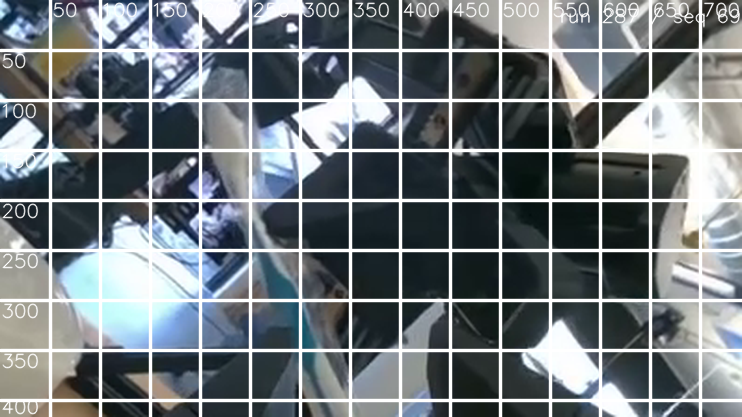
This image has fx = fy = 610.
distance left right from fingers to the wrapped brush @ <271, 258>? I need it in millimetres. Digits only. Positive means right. -26
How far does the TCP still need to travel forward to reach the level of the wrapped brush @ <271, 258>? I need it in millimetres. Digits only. 106
